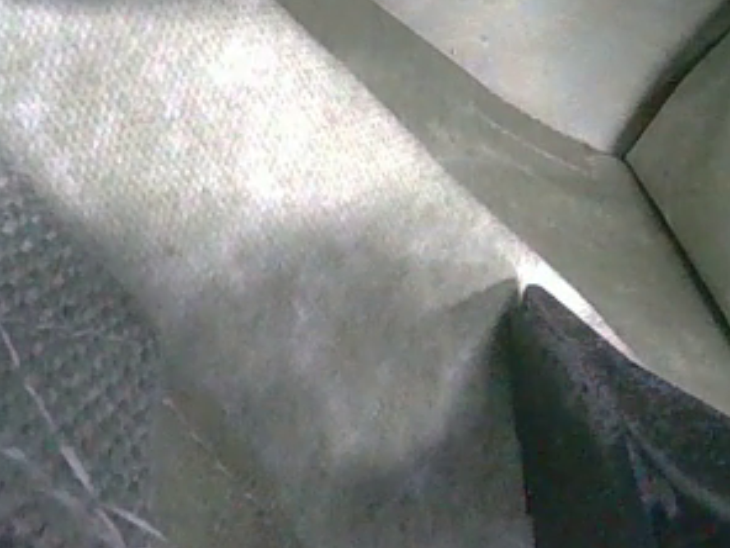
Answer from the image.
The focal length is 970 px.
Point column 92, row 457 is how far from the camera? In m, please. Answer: Somewhere near 0.084m.
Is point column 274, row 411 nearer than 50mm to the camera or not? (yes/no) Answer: no
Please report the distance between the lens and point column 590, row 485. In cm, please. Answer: Depth: 9.4cm.
